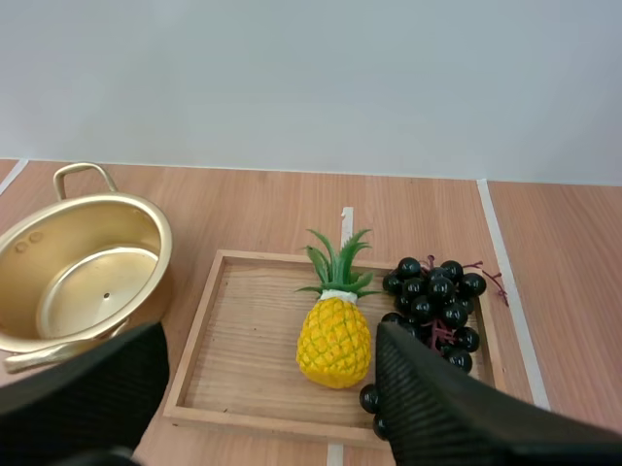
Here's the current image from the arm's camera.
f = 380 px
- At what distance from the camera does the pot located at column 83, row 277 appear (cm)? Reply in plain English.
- I'd say 38.4 centimeters.
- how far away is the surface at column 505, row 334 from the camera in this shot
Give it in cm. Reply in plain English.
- It's roughly 34.0 centimeters from the lens.
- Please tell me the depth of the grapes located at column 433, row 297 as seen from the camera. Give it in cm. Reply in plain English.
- 30.0 centimeters.
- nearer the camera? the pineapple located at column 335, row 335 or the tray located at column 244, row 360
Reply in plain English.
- The pineapple is closest.
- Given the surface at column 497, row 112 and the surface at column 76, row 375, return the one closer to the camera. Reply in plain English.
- That would be the surface at column 76, row 375.
